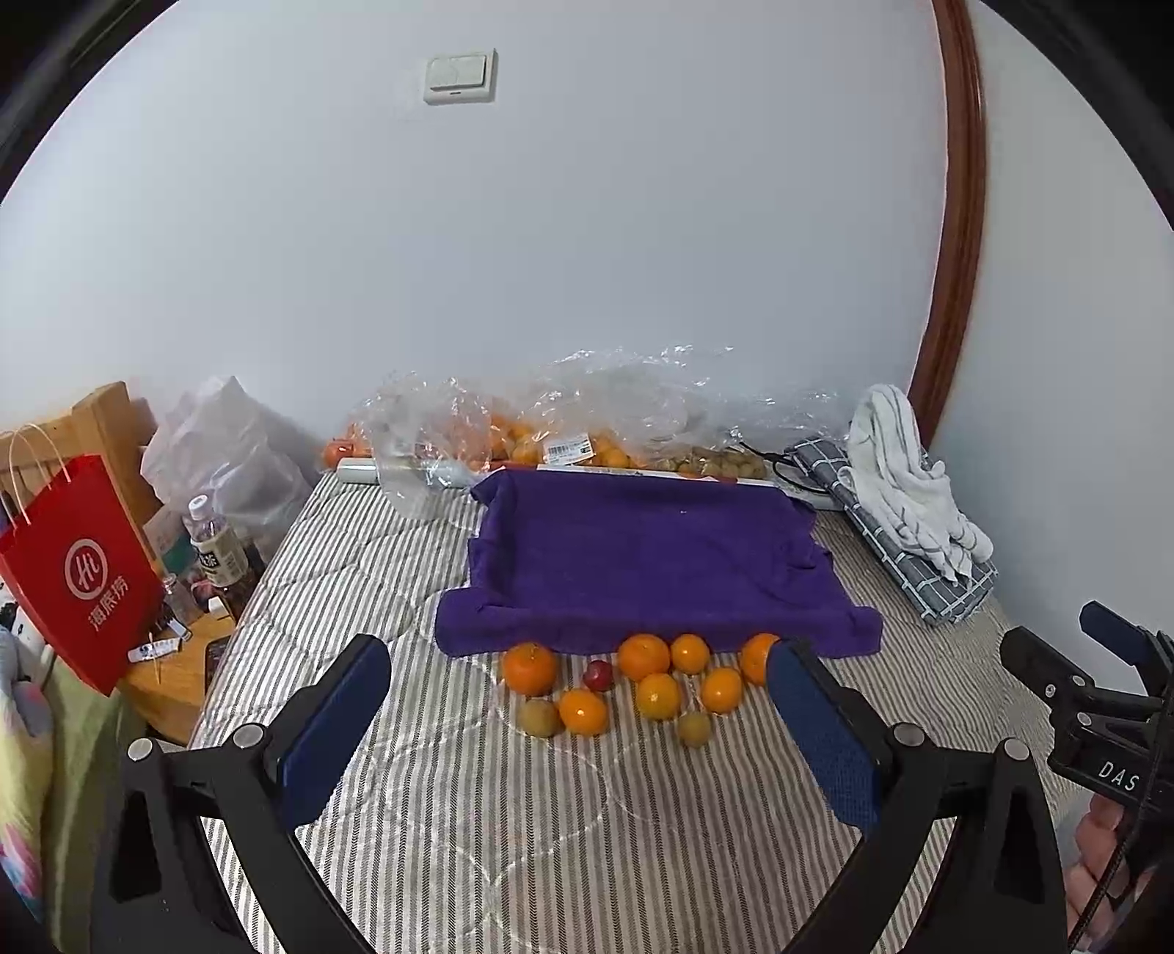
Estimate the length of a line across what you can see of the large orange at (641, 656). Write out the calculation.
Real size: about 4.0 cm
Edges: (618, 664), (669, 647)
Size in pixels = sqrt((669 - 618)^2 + (664 - 647)^2) = 54 px
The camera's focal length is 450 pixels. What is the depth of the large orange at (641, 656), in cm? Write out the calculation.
Depth = focal length * real size / size in pixels = 450 * 4.0 / 54 = 33.3 cm
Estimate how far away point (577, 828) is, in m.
0.229
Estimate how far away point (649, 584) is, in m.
0.413
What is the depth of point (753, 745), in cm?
28.3
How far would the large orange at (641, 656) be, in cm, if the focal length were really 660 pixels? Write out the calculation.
Depth = focal length * real size / size in pixels = 660 * 4.0 / 54 = 48.9 cm
